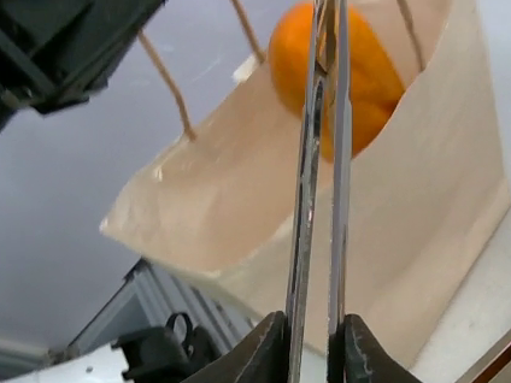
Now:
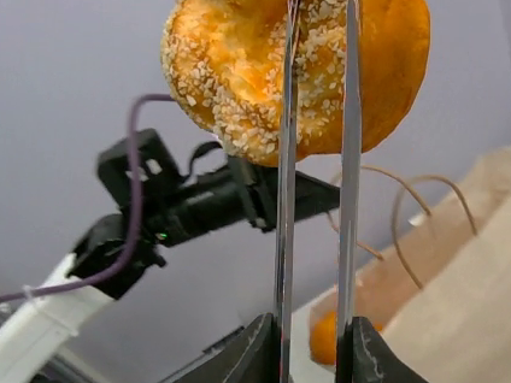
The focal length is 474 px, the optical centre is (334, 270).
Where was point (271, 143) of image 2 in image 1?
moved
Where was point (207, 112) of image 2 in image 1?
moved
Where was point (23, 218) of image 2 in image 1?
out of view
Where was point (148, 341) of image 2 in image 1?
[50, 289]
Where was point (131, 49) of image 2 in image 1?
out of view
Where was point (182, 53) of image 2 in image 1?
out of view
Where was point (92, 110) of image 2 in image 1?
out of view
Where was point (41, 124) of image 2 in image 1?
out of view
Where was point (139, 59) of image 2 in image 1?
out of view
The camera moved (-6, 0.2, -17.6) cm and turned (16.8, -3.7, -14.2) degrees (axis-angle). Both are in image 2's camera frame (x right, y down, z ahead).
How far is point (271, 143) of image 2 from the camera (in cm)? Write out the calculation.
In image 1: it moved, so can't triangulate
Depth ≈ 14.4 cm
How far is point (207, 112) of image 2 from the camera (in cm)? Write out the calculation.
In image 1: it moved, so can't triangulate
Depth ≈ 15.1 cm
